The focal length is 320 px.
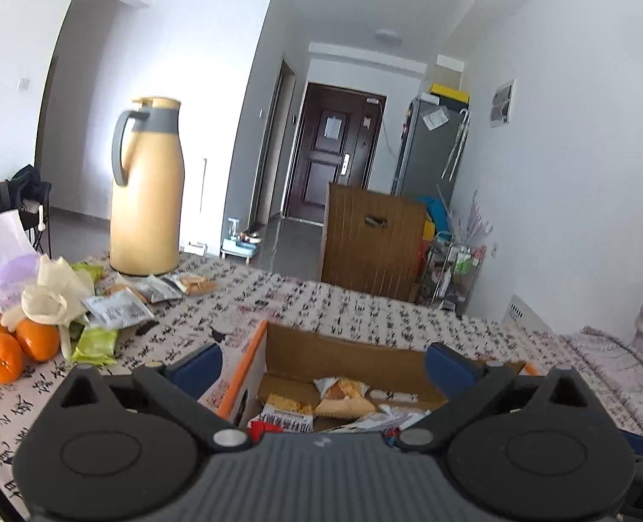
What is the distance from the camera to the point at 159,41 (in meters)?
2.239

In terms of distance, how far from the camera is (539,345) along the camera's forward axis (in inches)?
21.42

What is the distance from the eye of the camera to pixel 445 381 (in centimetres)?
11.3

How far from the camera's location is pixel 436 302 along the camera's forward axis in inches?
81.14

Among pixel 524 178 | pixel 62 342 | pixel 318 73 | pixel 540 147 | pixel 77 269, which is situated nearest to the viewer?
pixel 62 342

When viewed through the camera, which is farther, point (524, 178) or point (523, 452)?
point (524, 178)

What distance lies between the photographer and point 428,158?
279.9 centimetres

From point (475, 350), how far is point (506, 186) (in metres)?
1.670

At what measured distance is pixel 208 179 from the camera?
2.585 meters

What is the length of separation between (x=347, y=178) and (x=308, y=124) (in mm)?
1001

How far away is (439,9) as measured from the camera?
2.111 meters

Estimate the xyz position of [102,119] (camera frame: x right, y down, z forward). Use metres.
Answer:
(-2.278, -1.482, 2.507)

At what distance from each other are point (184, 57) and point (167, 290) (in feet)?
9.255

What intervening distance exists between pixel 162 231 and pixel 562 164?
1.596m

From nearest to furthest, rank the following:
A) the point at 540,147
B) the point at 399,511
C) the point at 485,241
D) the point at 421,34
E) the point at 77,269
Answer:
the point at 399,511 < the point at 77,269 < the point at 540,147 < the point at 485,241 < the point at 421,34

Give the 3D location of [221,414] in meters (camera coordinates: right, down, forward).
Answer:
(-0.068, 0.103, 0.191)

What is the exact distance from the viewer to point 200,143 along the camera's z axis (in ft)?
8.198

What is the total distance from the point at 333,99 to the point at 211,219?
2834mm

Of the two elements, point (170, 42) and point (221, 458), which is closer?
point (221, 458)

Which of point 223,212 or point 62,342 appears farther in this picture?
point 223,212

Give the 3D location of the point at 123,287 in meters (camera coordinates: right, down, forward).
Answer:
(-0.286, 0.036, 0.397)

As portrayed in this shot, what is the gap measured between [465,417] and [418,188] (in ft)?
10.006

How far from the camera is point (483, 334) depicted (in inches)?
21.78
